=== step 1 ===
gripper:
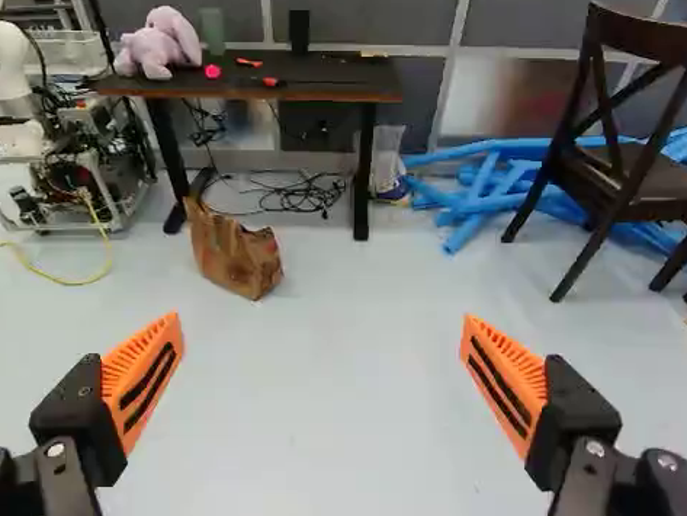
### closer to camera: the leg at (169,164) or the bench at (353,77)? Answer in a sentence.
The bench is closer to the camera.

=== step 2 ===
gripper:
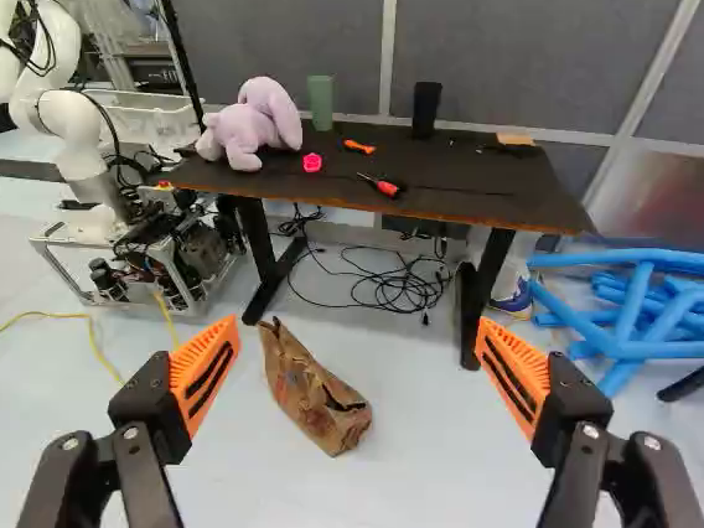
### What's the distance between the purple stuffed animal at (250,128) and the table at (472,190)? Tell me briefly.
Looks like 0.601 metres.

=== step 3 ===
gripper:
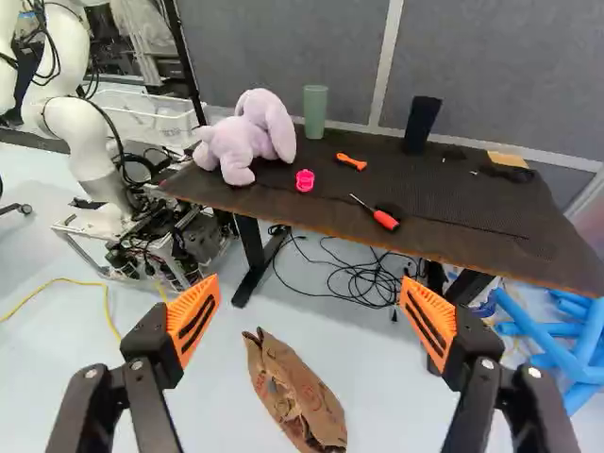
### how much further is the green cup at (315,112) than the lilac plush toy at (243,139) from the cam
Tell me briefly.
Estimated 0.223 metres.

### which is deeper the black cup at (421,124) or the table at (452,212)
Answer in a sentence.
The black cup sits farther back.

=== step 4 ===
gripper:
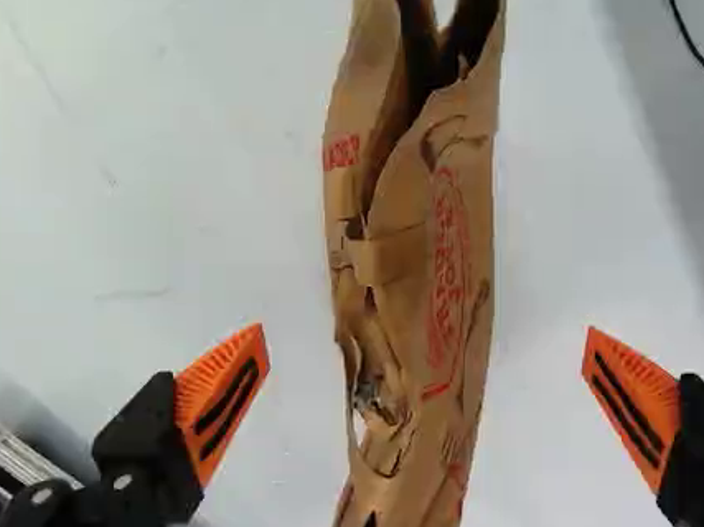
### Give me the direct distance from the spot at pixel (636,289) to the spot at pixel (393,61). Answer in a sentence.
They're about 0.500 metres apart.

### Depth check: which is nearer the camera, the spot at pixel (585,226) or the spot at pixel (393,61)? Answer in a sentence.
The spot at pixel (393,61) is nearer.

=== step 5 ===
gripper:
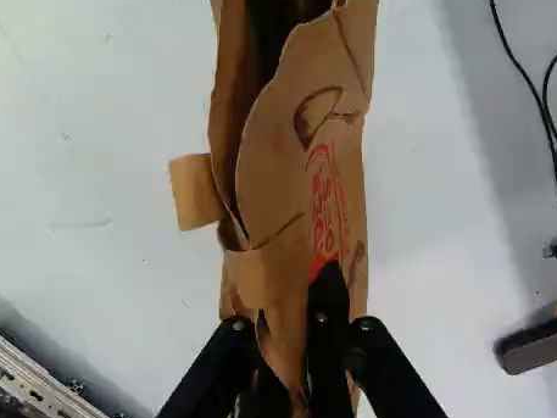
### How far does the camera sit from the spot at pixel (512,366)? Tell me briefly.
Around 0.535 metres.

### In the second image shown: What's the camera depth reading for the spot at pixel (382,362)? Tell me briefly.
Roughly 1.082 metres from the viewpoint.

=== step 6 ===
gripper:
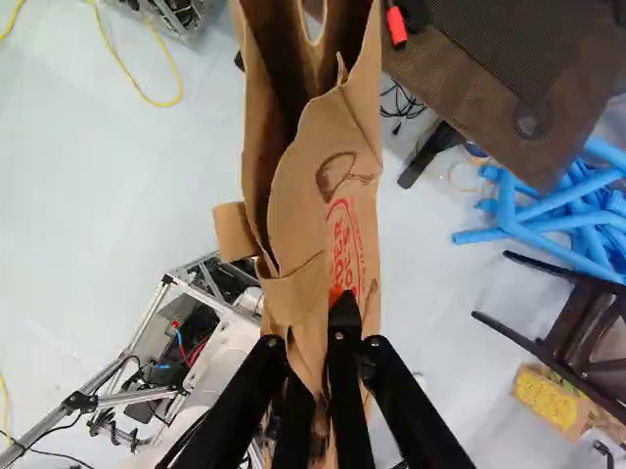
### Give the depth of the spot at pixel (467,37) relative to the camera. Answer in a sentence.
The spot at pixel (467,37) sits about 0.445 metres away.

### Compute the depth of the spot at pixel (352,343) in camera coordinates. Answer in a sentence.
Its depth is about 0.128 metres.

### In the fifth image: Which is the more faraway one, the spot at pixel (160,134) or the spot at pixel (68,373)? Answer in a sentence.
That's the spot at pixel (68,373).

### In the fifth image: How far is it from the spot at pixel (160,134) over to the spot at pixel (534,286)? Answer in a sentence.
My estimate is 0.730 metres.

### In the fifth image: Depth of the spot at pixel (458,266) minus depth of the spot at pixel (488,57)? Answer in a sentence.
The spot at pixel (458,266) is 0.079 metres farther back.

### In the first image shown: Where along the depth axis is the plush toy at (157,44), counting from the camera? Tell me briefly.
Depth: 1.122 metres.

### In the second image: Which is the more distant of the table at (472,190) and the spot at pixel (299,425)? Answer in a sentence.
The spot at pixel (299,425), it's more distant.

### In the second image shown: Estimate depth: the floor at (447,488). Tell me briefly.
Looks like 0.793 metres.

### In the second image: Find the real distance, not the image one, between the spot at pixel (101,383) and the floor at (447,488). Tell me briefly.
Looks like 1.175 metres.

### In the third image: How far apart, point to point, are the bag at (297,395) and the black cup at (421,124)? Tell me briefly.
Roughly 0.883 metres in a straight line.

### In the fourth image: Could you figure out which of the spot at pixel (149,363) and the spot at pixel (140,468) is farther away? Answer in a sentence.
The spot at pixel (149,363) is the more distant one.

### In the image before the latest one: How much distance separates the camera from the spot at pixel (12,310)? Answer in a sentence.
Its depth is about 0.493 metres.

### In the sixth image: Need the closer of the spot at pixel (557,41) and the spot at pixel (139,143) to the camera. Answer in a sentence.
That's the spot at pixel (557,41).

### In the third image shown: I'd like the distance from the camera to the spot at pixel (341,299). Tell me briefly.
Looks like 1.088 metres.

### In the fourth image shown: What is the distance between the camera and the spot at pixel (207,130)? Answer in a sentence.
It's about 0.465 metres away.

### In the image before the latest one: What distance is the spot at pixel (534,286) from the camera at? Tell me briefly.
Looks like 0.532 metres.

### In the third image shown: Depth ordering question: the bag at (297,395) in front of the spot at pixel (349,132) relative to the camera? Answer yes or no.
Yes

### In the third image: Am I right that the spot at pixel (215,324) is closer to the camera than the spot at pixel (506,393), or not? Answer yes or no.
No

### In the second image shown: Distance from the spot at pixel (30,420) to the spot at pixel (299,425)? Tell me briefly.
roughly 0.884 metres

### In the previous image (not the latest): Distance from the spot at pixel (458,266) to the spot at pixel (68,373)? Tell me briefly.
Straight line: 0.710 metres.

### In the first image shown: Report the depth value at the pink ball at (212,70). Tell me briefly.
Maybe 1.199 metres.

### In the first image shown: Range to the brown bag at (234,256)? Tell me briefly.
Roughly 1.204 metres.

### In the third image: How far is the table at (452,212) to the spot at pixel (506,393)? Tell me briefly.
Straight line: 0.542 metres.

